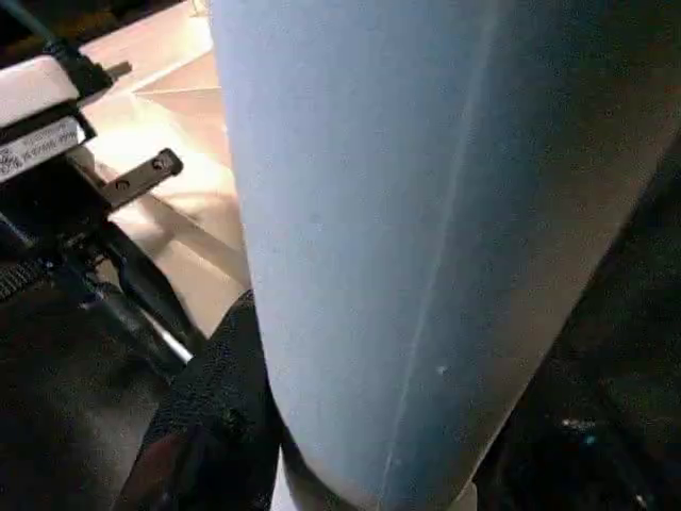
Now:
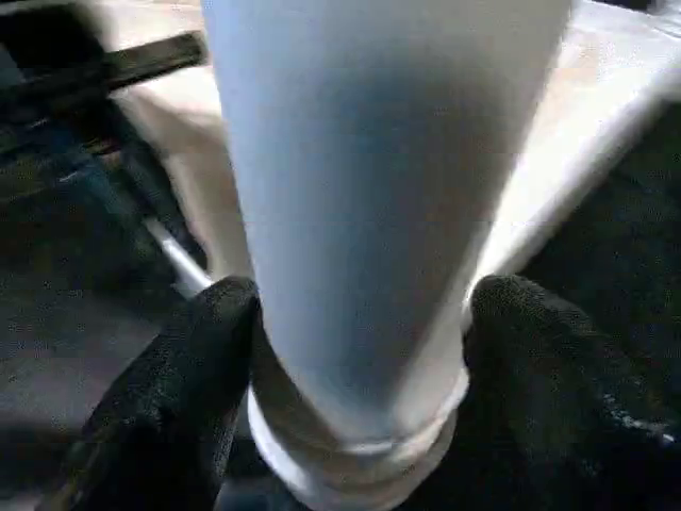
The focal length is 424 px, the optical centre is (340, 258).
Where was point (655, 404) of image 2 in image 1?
on the gripper
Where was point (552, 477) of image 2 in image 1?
on the gripper
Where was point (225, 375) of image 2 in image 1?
on the gripper
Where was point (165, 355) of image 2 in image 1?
on the gripper
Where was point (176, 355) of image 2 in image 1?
on the gripper
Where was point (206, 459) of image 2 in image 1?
on the gripper
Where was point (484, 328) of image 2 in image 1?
on the gripper
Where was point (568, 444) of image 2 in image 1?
on the gripper
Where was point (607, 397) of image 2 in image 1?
on the gripper
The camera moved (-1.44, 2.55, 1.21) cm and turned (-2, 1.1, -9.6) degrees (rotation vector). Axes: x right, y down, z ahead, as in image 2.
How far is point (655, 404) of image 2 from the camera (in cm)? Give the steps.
Same point in image 1: it moves with the camera, so can't triangulate
Depth ≈ 5.8 cm
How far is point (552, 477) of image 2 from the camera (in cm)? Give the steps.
Same point in image 1: it moves with the camera, so can't triangulate
Depth ≈ 7.0 cm
